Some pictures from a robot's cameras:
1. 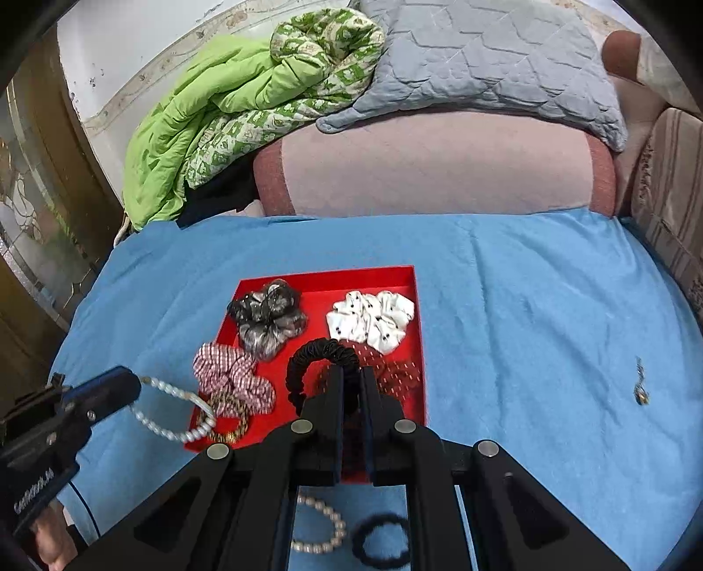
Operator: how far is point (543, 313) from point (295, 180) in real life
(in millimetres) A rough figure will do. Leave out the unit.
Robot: 476
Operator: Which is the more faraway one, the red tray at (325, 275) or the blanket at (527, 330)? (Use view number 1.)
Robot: red tray
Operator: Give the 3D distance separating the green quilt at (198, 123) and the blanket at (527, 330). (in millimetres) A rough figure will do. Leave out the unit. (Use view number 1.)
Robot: 774
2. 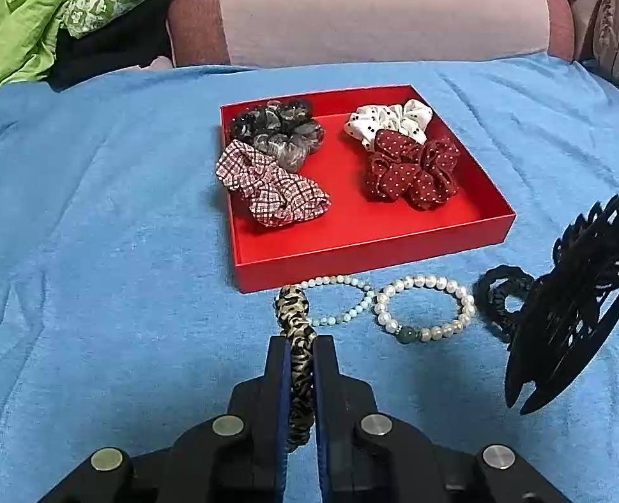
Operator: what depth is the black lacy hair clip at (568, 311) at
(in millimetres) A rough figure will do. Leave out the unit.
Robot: 140
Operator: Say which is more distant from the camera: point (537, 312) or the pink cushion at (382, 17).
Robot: pink cushion at (382, 17)
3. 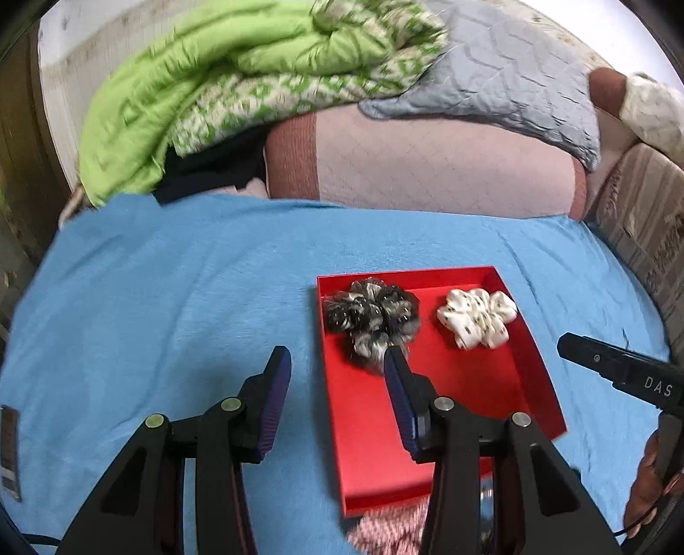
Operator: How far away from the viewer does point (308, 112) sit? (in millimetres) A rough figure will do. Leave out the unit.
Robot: 405
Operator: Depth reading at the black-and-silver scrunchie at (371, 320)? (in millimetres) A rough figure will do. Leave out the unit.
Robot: 250
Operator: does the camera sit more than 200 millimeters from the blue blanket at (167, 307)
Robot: yes
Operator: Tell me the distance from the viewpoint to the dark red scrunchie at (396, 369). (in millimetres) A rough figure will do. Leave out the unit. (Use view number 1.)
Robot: 233
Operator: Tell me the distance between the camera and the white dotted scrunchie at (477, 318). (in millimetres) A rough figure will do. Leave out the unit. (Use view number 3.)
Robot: 271
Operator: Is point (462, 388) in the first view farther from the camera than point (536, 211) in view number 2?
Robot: no
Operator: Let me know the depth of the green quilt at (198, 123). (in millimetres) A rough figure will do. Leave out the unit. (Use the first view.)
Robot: 480
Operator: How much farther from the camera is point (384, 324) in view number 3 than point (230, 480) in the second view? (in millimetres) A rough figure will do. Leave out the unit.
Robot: 187
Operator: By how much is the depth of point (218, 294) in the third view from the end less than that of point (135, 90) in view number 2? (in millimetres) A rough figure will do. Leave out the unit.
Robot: 133
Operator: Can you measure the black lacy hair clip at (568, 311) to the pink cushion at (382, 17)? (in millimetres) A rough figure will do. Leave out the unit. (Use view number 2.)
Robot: 599
